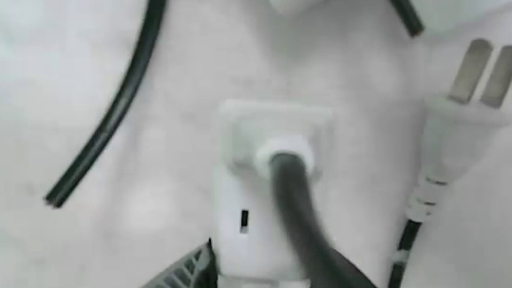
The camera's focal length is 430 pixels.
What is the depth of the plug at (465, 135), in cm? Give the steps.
Real size ~ 2.2 cm
Edge pixels: (427, 108), (486, 150)
Size in the image = sqrt((486 - 427)**2 + (150 - 108)**2) = 72 px
Distance from the camera = focal length * real size / size in the image = 430 * 2.2 / 72 = 13.1 cm
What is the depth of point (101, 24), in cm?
12.9
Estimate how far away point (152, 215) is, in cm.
14.6
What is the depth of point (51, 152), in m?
0.143
